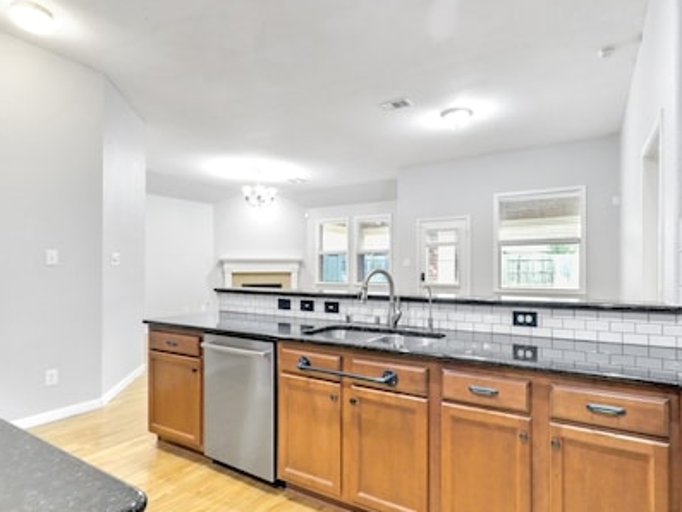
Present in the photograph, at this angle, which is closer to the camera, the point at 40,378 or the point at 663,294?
the point at 663,294

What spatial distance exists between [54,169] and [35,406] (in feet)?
5.85

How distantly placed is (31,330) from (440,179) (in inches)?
194

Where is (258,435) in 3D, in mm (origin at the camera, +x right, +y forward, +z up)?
(-443, 2526, -988)

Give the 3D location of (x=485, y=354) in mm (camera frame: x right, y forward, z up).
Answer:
(601, 1832, -407)

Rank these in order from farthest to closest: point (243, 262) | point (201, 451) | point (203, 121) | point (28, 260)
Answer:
point (243, 262)
point (203, 121)
point (28, 260)
point (201, 451)

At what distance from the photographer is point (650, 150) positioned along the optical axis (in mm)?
2682

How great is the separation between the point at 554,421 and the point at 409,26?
2.50m

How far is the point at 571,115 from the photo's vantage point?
447 cm

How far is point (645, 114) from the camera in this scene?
112 inches

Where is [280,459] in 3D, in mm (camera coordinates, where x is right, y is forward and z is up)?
(-311, 2448, -1089)

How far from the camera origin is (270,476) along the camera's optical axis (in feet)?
8.17

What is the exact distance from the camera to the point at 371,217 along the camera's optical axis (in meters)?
7.85

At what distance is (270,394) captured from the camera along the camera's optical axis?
8.06 ft

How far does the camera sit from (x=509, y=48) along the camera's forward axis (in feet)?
10.4

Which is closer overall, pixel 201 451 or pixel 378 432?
pixel 378 432

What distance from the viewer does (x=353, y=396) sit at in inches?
85.0

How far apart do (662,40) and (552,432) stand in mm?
1969

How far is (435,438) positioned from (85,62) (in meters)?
3.75

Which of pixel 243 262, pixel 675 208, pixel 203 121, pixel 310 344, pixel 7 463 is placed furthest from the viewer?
pixel 243 262

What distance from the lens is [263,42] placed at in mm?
3184

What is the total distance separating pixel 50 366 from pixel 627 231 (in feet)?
16.0

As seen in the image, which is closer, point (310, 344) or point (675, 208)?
point (675, 208)
